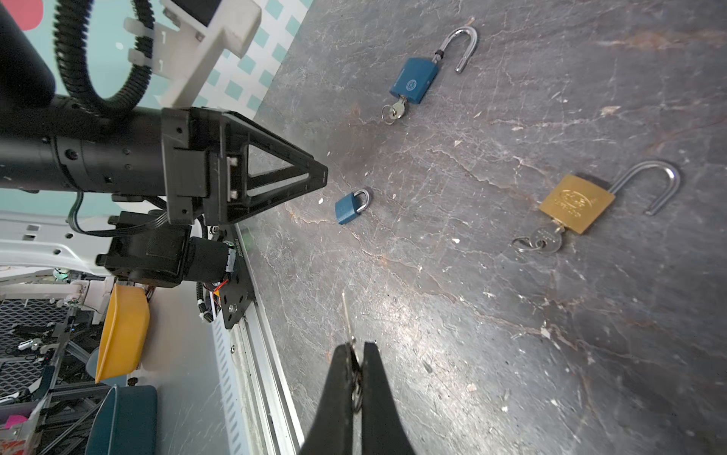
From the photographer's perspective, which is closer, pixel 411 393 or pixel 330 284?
pixel 411 393

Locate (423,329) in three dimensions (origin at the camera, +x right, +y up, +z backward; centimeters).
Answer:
(4.9, -7.8, -18.9)

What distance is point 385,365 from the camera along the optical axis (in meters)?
0.20

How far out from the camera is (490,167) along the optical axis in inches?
7.33

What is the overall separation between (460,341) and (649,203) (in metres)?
0.12

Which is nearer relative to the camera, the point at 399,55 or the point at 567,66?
the point at 567,66

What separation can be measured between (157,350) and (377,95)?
668 millimetres

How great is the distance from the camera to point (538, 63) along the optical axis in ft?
0.60

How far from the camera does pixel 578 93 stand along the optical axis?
0.530 feet

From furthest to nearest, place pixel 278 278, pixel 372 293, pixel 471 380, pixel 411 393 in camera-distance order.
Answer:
pixel 278 278 → pixel 372 293 → pixel 411 393 → pixel 471 380

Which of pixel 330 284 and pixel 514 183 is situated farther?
pixel 330 284

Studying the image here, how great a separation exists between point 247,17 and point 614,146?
0.23 m

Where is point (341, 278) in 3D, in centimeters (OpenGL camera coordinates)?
(-1.6, -5.7, -25.6)

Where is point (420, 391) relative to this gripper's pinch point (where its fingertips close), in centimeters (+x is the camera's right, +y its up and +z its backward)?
(4.5, -6.4, -8.5)

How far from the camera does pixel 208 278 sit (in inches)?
14.88

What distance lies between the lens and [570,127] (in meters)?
0.16

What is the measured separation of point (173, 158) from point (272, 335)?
229mm

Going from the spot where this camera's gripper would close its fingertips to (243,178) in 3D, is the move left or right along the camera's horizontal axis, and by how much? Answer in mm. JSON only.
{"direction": "left", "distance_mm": 76}

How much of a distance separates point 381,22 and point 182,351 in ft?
1.97

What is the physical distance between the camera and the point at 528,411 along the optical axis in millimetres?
140

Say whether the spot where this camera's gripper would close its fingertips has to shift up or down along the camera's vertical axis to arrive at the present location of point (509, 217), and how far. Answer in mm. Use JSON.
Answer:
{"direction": "up", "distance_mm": 51}

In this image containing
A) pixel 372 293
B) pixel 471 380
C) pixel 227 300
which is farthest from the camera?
pixel 227 300

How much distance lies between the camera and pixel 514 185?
17.3 centimetres

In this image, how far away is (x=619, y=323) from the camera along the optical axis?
126 mm

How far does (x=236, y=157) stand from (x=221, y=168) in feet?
0.04

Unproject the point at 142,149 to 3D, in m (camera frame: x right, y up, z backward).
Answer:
(-0.135, 0.040, -0.160)

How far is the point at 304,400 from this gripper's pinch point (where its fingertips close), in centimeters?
20.0
